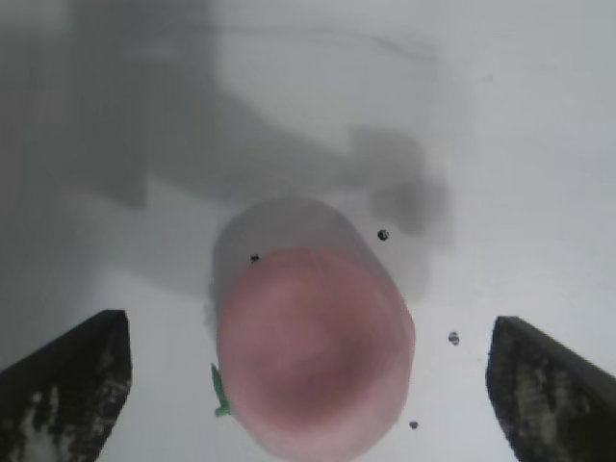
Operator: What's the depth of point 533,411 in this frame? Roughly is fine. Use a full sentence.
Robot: Looking through the camera, point 533,411 is about 4 inches away.
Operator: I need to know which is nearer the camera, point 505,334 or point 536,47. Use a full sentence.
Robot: For point 505,334 versus point 536,47, closer to the camera is point 505,334.
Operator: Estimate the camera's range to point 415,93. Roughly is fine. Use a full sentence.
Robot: The distance between the lens and point 415,93 is 7 inches.
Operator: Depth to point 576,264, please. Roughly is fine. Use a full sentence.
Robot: The estimated depth of point 576,264 from the camera is 7 inches.
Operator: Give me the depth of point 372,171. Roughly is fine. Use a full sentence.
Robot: Looking through the camera, point 372,171 is about 7 inches away.
